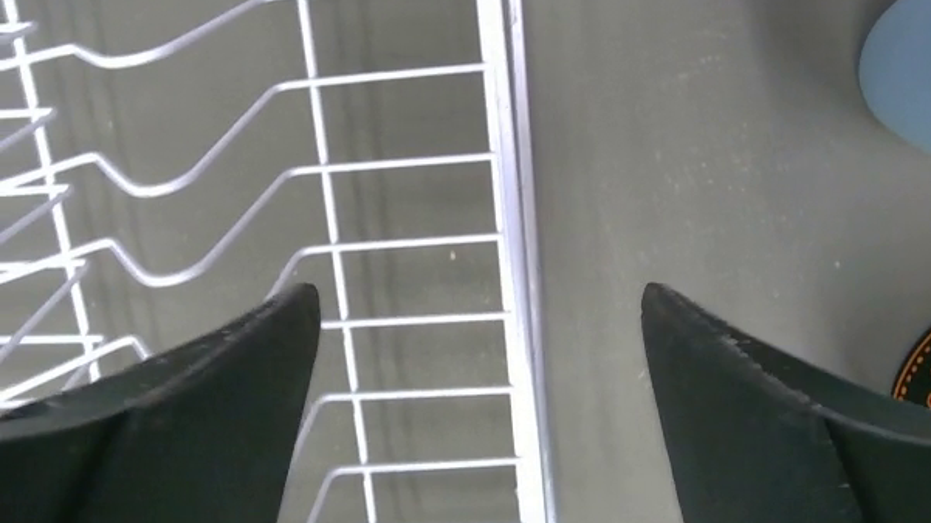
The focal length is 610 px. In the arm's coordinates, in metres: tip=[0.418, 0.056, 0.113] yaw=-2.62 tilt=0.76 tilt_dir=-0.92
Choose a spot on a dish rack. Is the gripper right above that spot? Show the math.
Dish rack: at (397, 494)
Where the gripper would land: (511, 237)
Offset right in the image ~ -0.049 m
Offset up in the image ~ -0.119 m
Image right, in the arm's axes = (cos(yaw), sin(yaw)) = (cos(-2.62), sin(-2.62)) = (-0.867, -0.498)
Image up, in the arm's axes = (-sin(yaw), cos(yaw)) = (0.498, -0.867)
Move = offset right * image right + offset up * image up = -0.049 * (-0.867, -0.498) + (-0.119) * (0.498, -0.867) = (-0.017, 0.128) m
Target = tip + move = (0.418, 0.056) + (-0.017, 0.128) = (0.401, 0.184) m
Length of the move = sqrt((-0.017)**2 + 0.128**2) = 0.129 m
Lined up (within 0.02 m)? 0.129 >= 0.02, so no
